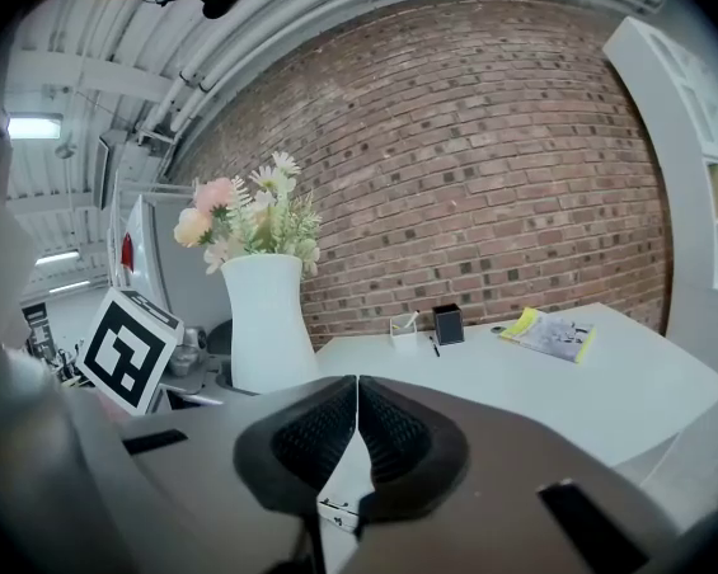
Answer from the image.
Distance of pixel x=418, y=141 from the lens (inches)? Just the number.
24.7
Distance of pixel x=314, y=131 from the lens (inches)? Just the number.
30.1
Distance of pixel x=211, y=231 from the lens (inches)? Just the number.
5.1
Distance of pixel x=320, y=385 from the lens (inches)? Just the number.
3.7
Distance of pixel x=253, y=127 from the lens (inches)? Just the number.
35.0
Distance of pixel x=336, y=339 from the lens (inches)? Just the number.
36.2
What depth would a depth sensor at the camera report for pixel x=507, y=384 (inches)? Just the number.
13.8
